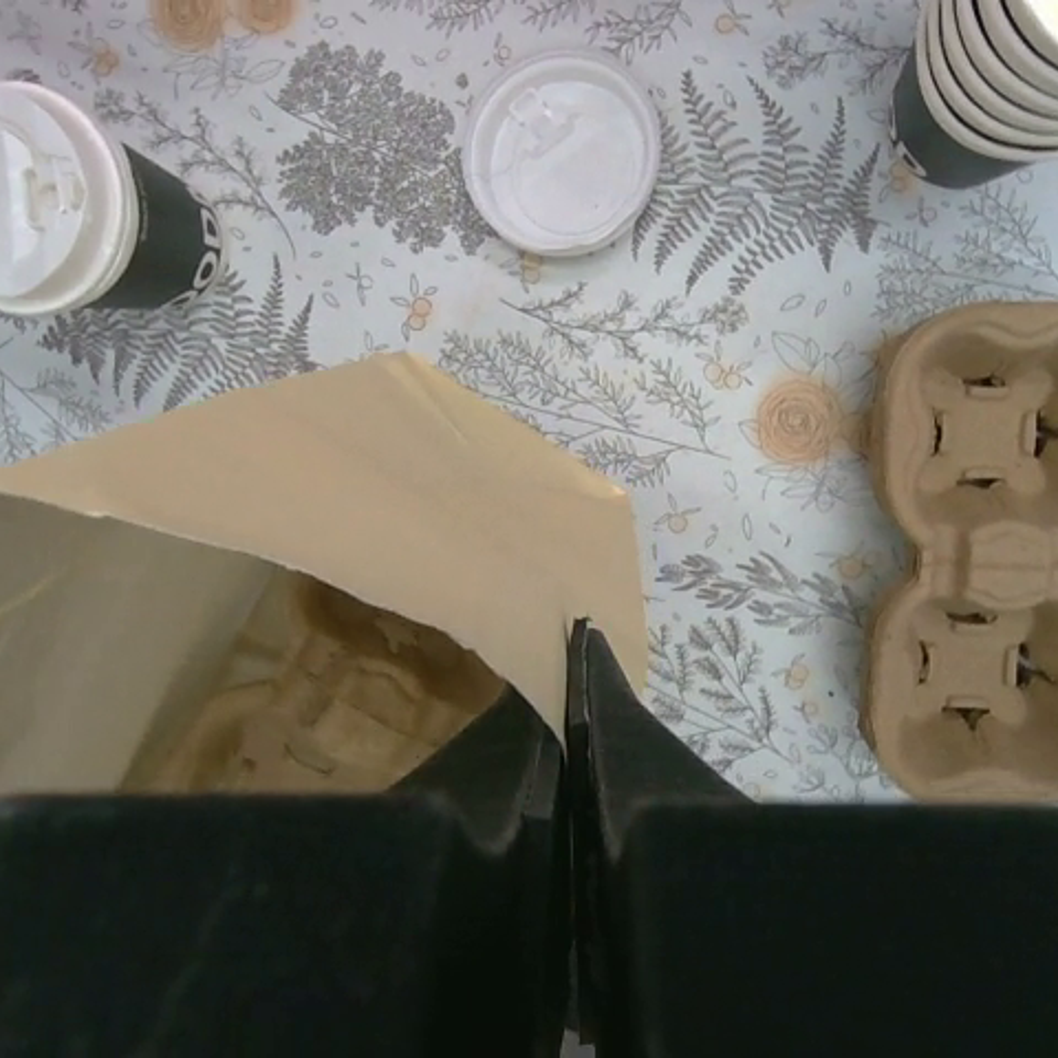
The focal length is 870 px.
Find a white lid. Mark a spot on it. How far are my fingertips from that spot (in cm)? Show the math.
Where the fingertips would meet: pixel (570, 650), depth ≈ 14.9 cm
White lid: pixel (565, 131), depth ≈ 40.5 cm
Ahead = object depth − fingertip depth = 40.5 − 14.9 = 25.6 cm
Right of the fingertips ≈ -0.5 cm
Down from the fingertips ≈ -21.1 cm
Straight-line distance = √(ahead² + right² + down²) = √(25.6² + (-0.5)² + (-21.1)²) = 33.2 cm
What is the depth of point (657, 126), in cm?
39.4
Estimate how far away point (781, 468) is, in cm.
42.9
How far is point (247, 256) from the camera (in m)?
0.44
